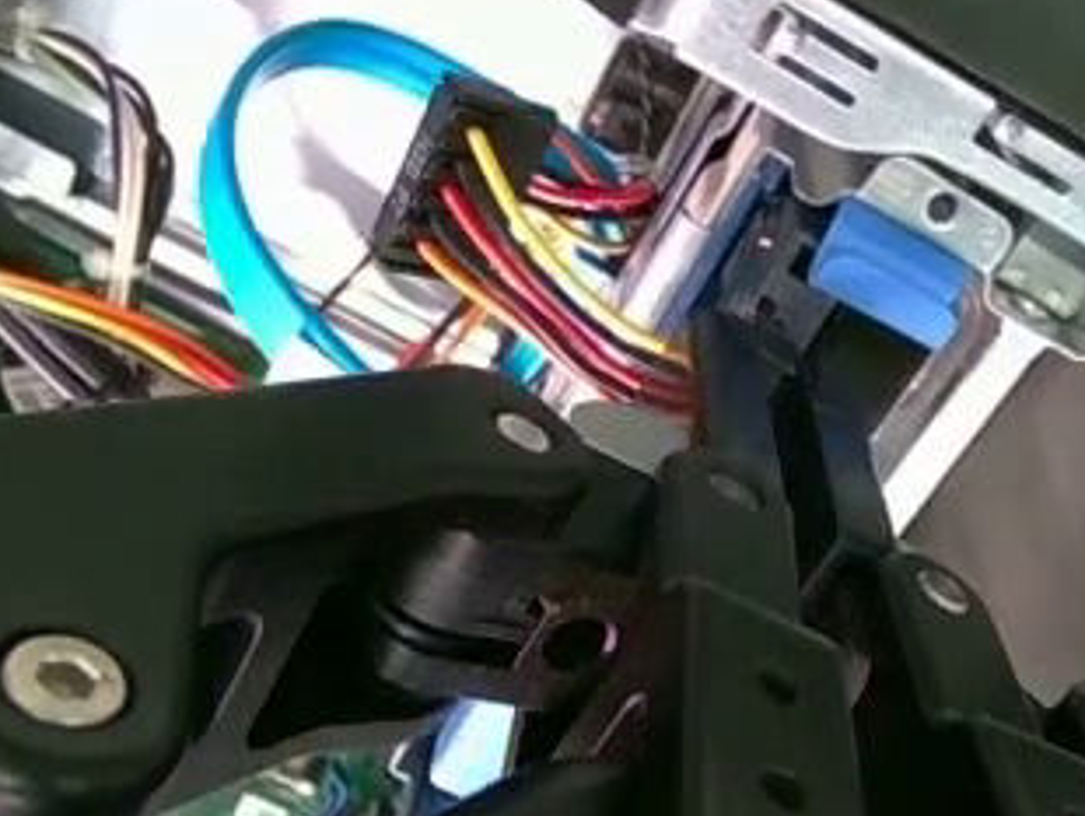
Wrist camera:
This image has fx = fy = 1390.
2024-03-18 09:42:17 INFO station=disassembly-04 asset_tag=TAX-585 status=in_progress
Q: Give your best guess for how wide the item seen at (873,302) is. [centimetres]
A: Around 1.1 cm, I'd say.
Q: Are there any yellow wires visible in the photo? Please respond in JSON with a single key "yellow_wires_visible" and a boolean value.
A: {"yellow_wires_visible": true}
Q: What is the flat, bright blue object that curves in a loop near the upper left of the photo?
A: It is a flat blue cable.
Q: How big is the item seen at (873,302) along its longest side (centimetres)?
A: It comes to about 1.7 cm.
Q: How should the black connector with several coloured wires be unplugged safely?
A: Grip the connector body, not the wires.
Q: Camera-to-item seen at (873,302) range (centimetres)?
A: Close to 15.3 cm.
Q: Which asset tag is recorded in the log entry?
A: The asset tag recorded in the log entry is TAX-585.
